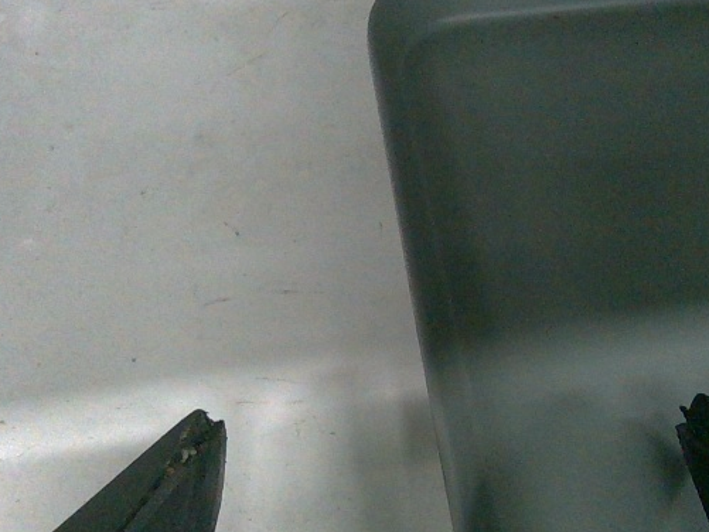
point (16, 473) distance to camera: 4.8 inches
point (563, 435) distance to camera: 4.3 inches
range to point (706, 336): 4.7 inches
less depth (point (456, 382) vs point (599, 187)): Point (456, 382)
